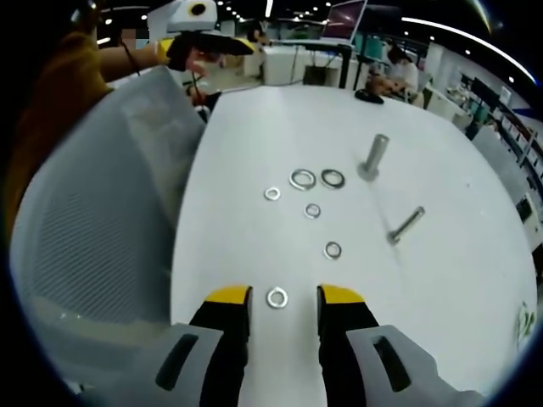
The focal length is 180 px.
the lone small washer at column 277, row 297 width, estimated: 0.8 in
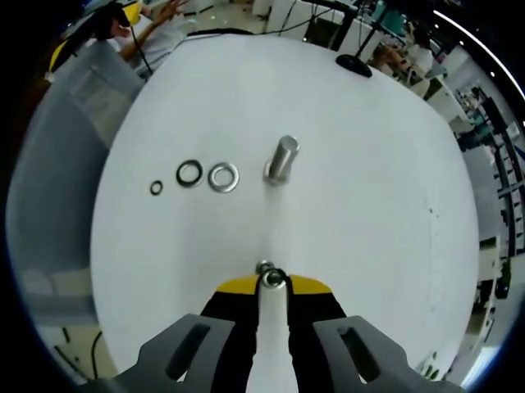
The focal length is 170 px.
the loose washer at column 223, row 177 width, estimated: 1.4 in
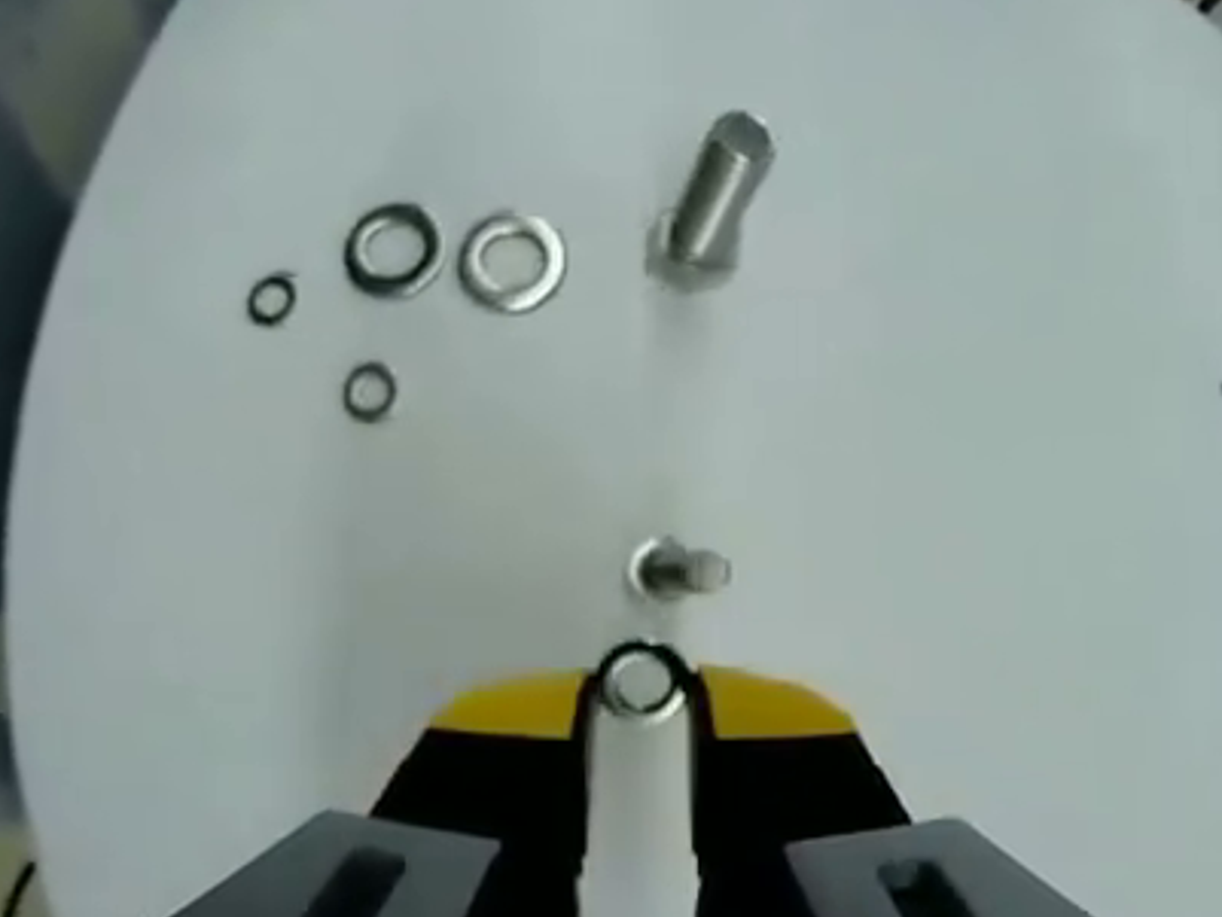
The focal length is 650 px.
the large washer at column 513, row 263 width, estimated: 1.4 in
